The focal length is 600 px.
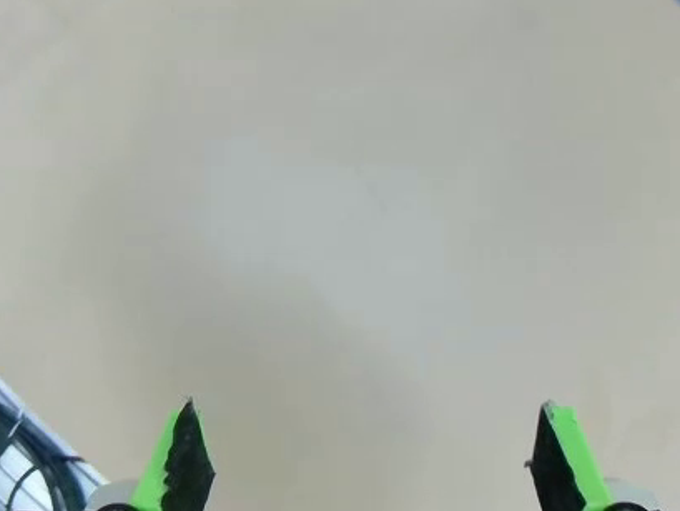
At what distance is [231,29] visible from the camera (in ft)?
1.260

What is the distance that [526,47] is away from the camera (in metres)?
0.420

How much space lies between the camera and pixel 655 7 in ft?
1.455

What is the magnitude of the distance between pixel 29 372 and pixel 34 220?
99mm

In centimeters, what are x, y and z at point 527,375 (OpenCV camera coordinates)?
(13.5, 8.7, 41.5)

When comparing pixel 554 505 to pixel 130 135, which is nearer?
pixel 554 505

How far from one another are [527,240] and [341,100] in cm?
16.4

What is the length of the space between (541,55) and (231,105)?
0.763 ft

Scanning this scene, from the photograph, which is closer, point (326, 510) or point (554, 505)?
point (554, 505)

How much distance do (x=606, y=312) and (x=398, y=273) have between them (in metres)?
0.168

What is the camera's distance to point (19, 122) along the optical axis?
0.359 meters

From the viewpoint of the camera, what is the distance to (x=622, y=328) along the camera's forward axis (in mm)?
430

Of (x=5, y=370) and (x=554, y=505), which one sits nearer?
(x=554, y=505)

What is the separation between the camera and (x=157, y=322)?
1.225 feet

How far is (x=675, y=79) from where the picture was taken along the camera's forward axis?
445 millimetres

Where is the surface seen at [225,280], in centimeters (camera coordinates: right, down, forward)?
(-7.3, 1.6, 38.1)

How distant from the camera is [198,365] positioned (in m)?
0.377

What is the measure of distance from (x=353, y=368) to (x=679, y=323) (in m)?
0.273

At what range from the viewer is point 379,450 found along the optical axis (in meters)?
0.396

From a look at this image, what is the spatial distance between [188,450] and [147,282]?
26.4 cm

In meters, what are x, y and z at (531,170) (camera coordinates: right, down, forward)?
(0.138, -0.061, 0.419)
